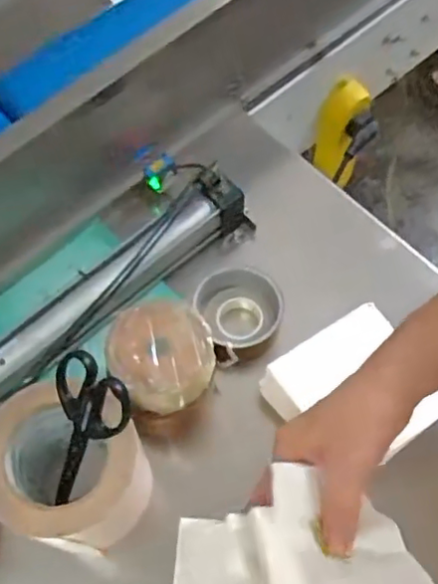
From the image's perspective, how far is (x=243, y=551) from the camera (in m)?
0.392

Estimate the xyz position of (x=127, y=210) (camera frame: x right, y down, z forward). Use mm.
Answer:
(-96, -80, 653)

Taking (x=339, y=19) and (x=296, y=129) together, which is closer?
(x=339, y=19)

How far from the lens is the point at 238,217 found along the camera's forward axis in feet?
2.056

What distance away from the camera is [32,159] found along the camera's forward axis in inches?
21.54

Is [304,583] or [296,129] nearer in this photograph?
[304,583]

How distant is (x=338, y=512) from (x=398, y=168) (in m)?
1.384

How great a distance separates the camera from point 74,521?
0.400m

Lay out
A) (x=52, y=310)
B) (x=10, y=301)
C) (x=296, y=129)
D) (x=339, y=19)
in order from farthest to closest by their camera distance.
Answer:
(x=296, y=129) > (x=339, y=19) > (x=10, y=301) > (x=52, y=310)

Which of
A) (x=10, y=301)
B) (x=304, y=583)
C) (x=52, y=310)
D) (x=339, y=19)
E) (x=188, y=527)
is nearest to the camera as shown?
(x=304, y=583)

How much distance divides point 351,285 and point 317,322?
5.4cm

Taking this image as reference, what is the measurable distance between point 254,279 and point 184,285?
8.2cm

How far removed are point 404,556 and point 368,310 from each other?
21.4cm

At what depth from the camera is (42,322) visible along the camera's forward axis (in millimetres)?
545

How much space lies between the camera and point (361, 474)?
0.397 m

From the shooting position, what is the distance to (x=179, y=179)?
652 millimetres

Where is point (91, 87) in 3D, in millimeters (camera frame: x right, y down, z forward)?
(-106, -162, 533)

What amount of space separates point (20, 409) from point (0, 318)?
0.197 metres

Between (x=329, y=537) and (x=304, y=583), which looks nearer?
(x=304, y=583)

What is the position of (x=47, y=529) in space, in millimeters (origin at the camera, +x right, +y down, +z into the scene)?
(-120, 165, 393)

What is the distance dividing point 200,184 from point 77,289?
148 millimetres

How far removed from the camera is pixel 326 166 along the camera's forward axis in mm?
887

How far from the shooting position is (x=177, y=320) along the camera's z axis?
0.481 m
